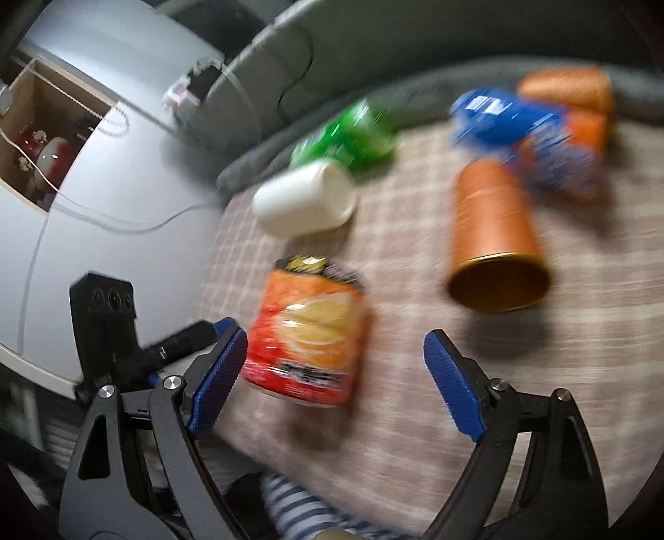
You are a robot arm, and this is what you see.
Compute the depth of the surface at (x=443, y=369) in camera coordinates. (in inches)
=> 3.4 inches
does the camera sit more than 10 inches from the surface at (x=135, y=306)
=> Yes
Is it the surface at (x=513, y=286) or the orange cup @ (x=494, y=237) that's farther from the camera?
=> The surface at (x=513, y=286)
